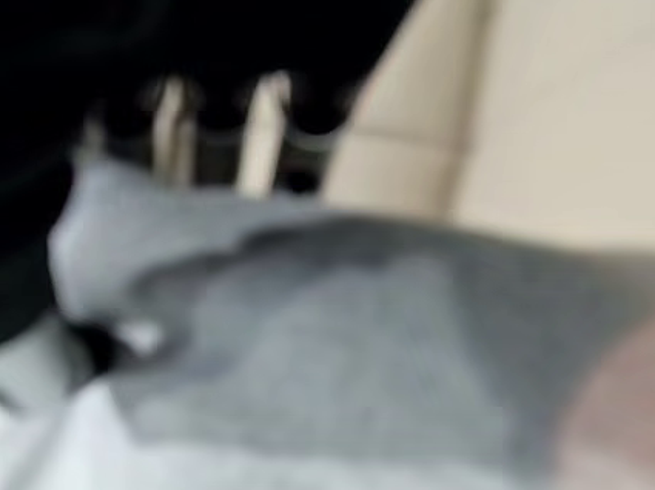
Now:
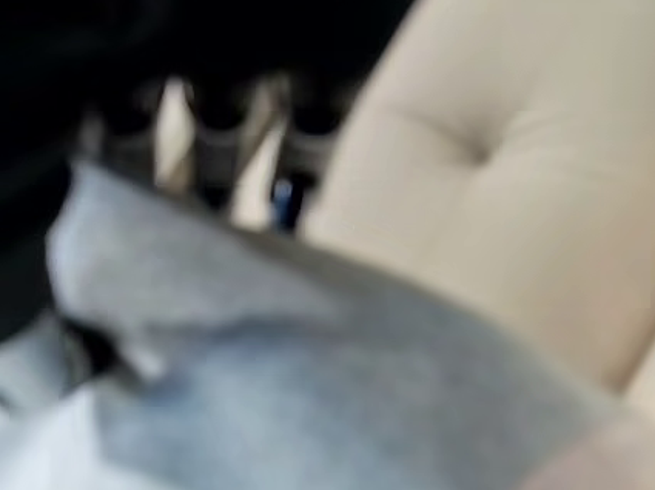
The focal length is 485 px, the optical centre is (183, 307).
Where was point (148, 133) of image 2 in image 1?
on the gripper
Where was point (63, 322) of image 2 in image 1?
on the gripper
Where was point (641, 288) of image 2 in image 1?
hidden
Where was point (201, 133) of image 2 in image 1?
on the gripper
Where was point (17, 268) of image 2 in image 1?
on the gripper
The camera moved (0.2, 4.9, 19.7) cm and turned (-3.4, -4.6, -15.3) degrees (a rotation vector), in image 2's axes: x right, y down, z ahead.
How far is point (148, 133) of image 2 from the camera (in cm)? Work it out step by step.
Same point in image 1: it moves with the camera, so can't triangulate
Depth by eye ≈ 11.7 cm
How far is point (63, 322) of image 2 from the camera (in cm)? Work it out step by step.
Same point in image 1: it moves with the camera, so can't triangulate
Depth by eye ≈ 8.9 cm
